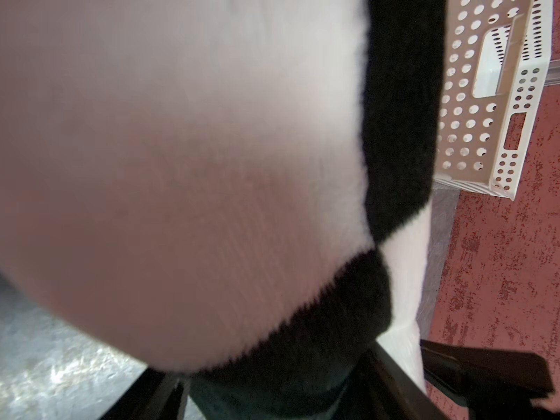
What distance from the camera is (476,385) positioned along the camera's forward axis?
176 mm

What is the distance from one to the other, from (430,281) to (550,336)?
9.38 inches

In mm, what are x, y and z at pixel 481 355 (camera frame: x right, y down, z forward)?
(135, 91, 163)

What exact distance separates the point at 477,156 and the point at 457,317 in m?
0.486

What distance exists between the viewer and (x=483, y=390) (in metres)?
0.175

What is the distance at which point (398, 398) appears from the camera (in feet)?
0.207

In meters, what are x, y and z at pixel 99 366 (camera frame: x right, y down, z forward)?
(-0.086, 0.069, 0.109)

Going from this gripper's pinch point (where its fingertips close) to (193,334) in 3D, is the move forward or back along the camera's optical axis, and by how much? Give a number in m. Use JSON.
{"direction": "back", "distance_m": 0.032}

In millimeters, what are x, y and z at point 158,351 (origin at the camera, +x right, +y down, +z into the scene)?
(-34, 37, 65)

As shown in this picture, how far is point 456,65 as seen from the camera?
289 mm

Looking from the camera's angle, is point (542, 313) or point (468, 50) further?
point (542, 313)

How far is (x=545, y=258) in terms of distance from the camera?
19.20 inches

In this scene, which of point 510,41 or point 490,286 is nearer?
point 510,41

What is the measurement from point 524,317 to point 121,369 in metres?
0.718

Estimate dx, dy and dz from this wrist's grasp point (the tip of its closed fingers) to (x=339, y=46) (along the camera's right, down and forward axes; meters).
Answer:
(0.016, -0.084, -0.043)

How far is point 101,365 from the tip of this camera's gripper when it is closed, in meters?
0.085

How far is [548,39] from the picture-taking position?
400mm

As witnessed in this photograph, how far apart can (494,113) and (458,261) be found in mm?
445

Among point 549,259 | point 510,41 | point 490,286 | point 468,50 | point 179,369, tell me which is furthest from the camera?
point 490,286

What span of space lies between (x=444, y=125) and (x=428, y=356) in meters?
0.251

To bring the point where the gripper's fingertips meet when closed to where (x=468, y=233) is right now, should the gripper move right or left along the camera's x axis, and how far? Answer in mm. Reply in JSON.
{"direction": "right", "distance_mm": 454}

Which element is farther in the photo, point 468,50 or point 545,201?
point 545,201

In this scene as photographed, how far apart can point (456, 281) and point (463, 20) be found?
53.2 cm

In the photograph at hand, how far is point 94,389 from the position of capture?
109 mm

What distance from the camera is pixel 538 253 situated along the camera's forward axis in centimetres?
49.6

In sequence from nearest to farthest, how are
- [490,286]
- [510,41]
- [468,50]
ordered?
1. [510,41]
2. [468,50]
3. [490,286]

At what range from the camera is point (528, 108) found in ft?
1.545
